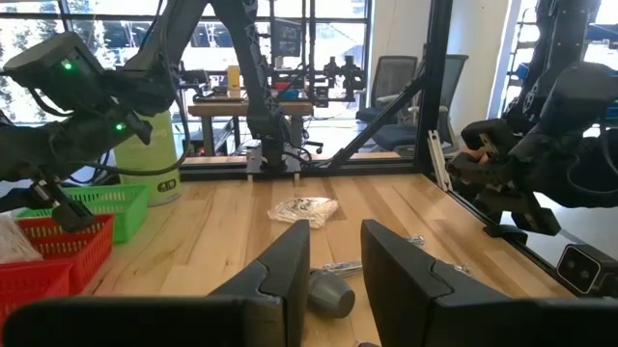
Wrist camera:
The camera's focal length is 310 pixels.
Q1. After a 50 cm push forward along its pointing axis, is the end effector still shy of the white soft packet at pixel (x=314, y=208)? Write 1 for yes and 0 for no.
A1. 0

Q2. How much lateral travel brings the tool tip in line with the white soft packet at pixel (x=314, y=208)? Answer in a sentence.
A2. It's 0.6 cm left.

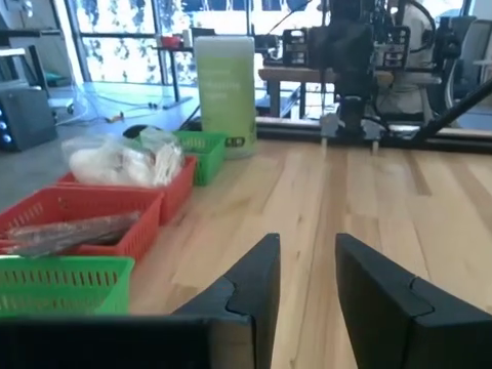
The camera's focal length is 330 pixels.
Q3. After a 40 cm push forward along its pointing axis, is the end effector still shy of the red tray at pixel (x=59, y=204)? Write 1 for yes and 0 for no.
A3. 0

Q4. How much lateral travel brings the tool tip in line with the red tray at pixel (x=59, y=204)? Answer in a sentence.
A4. It's 27.9 cm left.

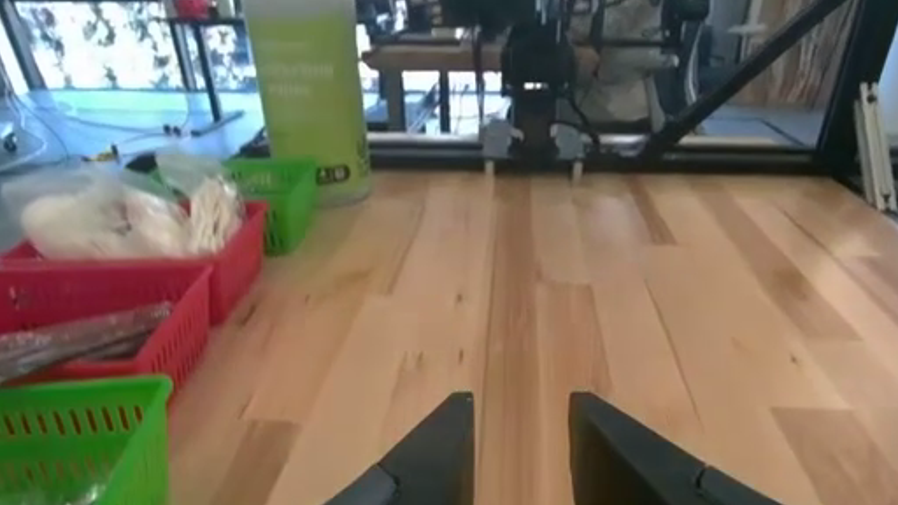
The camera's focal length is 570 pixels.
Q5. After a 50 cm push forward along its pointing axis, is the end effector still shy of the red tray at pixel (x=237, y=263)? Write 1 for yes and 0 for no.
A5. 0

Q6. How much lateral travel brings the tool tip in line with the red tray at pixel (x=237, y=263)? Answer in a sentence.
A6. It's 18.7 cm left.

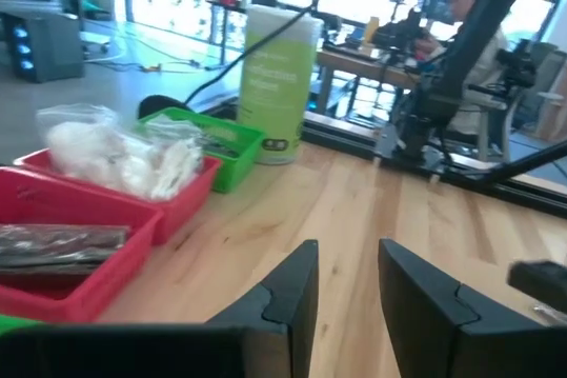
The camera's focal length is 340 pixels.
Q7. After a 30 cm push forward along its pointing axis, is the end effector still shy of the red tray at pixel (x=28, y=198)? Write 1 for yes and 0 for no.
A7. 0

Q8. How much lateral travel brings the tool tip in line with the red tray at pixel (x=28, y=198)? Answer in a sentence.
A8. It's 27.0 cm left.

